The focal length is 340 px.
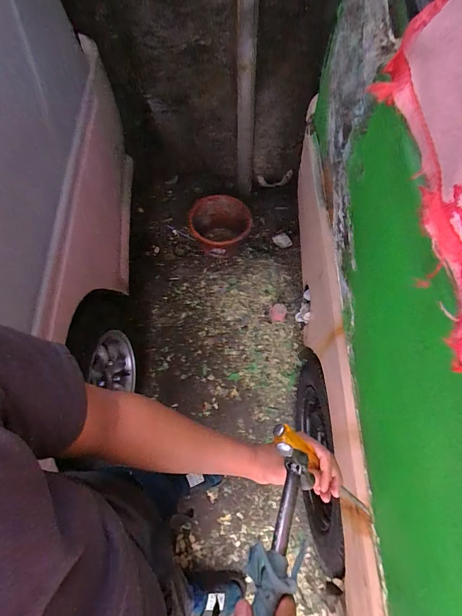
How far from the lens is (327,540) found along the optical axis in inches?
34.55

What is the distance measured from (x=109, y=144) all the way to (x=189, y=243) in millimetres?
537

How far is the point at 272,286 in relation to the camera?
5.038 feet

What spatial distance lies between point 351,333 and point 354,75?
0.411m

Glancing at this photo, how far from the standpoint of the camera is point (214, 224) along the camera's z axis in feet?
5.290

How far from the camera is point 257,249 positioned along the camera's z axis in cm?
159.9

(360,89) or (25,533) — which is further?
(360,89)

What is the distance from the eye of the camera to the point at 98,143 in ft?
3.783

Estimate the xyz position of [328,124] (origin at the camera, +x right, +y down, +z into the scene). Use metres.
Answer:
(0.200, -0.375, 0.687)

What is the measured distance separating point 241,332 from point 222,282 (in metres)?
0.257

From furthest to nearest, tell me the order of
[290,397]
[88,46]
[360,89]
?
[290,397] → [88,46] → [360,89]

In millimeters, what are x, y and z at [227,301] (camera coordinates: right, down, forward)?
(-14, -29, 1498)

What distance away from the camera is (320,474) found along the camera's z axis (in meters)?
0.448

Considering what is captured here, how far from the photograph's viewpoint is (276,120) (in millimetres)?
1417

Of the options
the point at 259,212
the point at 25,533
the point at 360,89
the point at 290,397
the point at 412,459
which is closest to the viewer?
the point at 25,533

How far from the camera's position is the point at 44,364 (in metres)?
0.309

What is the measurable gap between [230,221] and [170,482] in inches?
44.04

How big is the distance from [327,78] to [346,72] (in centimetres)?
13.4

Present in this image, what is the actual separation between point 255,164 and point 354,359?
1314 mm

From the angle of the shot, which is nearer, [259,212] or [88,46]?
[88,46]

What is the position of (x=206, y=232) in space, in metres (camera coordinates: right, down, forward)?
(-0.121, -0.371, 1.656)

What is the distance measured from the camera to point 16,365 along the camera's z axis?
0.905 feet

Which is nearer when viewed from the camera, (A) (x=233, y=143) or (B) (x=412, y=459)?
(B) (x=412, y=459)
